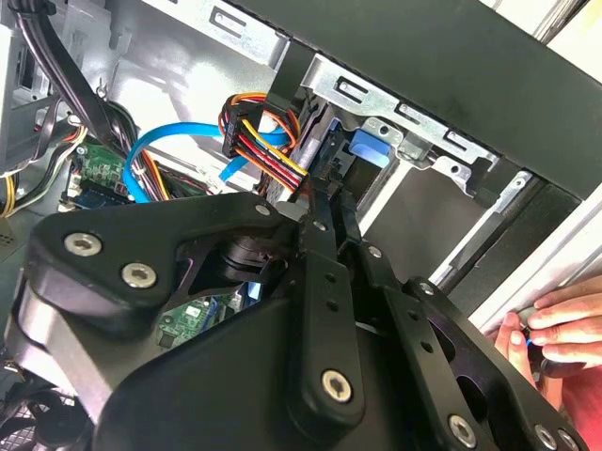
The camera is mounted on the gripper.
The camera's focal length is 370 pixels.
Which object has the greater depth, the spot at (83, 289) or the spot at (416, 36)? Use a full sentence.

Of the two, the spot at (83, 289) and the spot at (416, 36), the farther is the spot at (416, 36).

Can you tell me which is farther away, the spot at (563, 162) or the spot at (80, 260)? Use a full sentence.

Looking at the spot at (563, 162) and the spot at (80, 260), the one further back is the spot at (563, 162).

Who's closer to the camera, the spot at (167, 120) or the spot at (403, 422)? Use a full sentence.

The nearer to the camera, of the spot at (167, 120) and the spot at (403, 422), is the spot at (403, 422).

